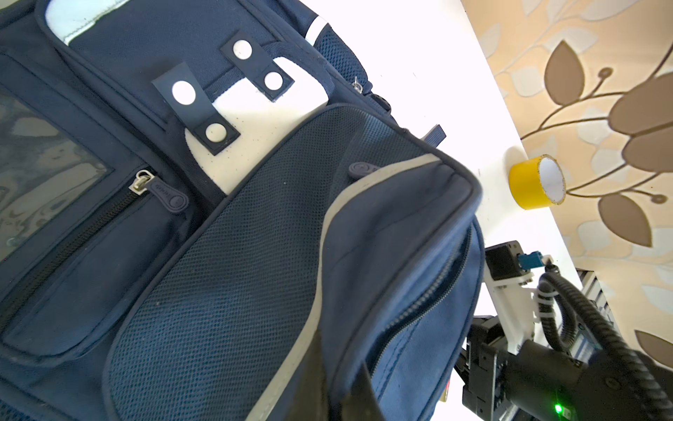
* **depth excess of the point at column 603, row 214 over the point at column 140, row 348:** 14 inches.
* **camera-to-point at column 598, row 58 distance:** 16 inches.
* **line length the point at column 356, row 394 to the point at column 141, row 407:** 5 inches.
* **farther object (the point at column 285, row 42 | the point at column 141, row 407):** The point at column 285, row 42.
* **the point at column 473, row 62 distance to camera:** 19 inches.
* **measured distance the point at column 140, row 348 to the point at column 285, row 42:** 9 inches.
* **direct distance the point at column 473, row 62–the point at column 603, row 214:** 16 inches.
